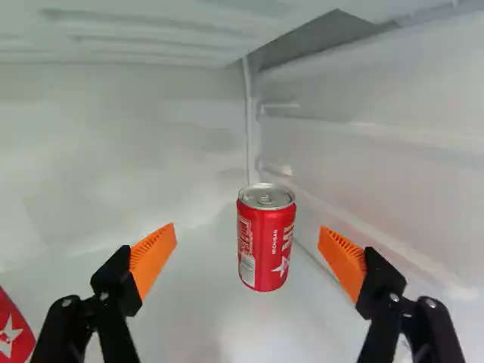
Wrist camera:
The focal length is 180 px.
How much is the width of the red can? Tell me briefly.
5.2 cm, roughly.

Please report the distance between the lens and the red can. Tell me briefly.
Depth: 15.7 cm.

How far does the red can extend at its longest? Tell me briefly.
About 11.2 cm.

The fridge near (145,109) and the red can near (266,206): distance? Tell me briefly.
Around 21.1 cm.

